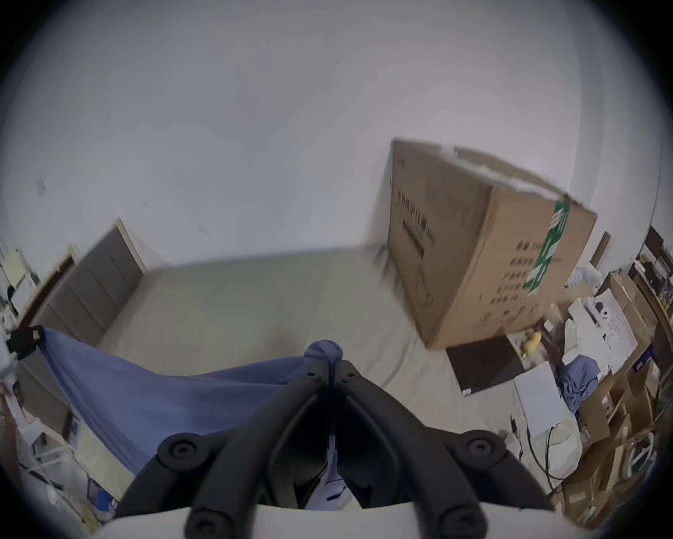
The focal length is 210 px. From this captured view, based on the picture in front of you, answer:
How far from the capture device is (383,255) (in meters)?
0.998

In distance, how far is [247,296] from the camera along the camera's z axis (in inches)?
31.80

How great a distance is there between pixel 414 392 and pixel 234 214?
1011 millimetres

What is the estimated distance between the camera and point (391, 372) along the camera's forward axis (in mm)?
543

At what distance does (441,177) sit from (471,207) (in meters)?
0.143

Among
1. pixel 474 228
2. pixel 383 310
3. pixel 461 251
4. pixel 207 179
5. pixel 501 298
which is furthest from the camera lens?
pixel 207 179

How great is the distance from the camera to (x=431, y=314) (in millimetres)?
573

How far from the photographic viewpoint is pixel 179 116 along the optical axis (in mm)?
584

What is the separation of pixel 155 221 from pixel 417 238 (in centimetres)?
127.5

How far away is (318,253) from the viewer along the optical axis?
102.7 cm

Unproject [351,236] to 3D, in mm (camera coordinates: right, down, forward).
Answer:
(77, -164, 1043)

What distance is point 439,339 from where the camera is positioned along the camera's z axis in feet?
1.857

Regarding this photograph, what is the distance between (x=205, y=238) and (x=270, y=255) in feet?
1.202

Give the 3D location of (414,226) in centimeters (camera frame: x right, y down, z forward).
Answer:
(26.0, -14.5, 67.2)

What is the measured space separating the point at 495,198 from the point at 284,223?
2.808 ft

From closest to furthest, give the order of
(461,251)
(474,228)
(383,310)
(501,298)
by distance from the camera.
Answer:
(474,228) < (461,251) < (501,298) < (383,310)

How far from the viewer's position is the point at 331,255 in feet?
3.334

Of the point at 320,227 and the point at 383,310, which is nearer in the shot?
the point at 383,310

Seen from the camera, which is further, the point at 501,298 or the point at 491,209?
the point at 501,298

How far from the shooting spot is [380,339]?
63.4cm

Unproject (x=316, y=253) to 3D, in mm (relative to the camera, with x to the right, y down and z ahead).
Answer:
(-95, -77, 1028)

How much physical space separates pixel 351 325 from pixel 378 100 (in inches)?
33.97

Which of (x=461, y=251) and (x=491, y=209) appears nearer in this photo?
(x=491, y=209)
